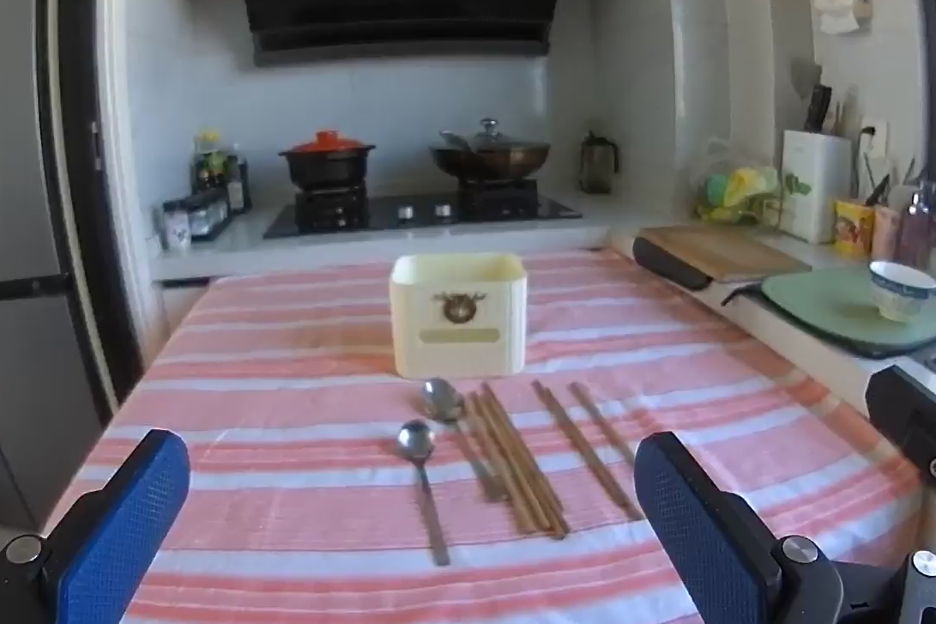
Question: Which is the more distant of the cream utensil box at [459, 310] and the pink-and-white striped cloth? Tell me briefly.
Answer: The farther one is the cream utensil box.

Question: Please compute the straight-line distance between the cream utensil box at [459, 310] and the pink-and-white striped cloth at [292, 616]. Tell me briefly.
Answer: Roughly 388 mm.

Question: Looking at the cream utensil box at [459, 310], how wide is it? Tell me briefly.
Answer: Something like 158 mm.

